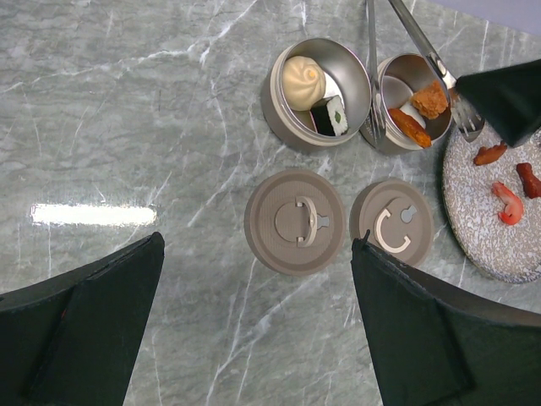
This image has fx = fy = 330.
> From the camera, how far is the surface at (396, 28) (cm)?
Roughly 45.8 cm.
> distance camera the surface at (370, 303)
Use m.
0.121 m from the camera.
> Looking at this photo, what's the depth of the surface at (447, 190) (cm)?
44.3 cm or so.
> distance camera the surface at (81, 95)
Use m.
It's roughly 0.311 m from the lens.
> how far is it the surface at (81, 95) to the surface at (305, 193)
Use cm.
~24.4 cm
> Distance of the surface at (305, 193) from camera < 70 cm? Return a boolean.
True
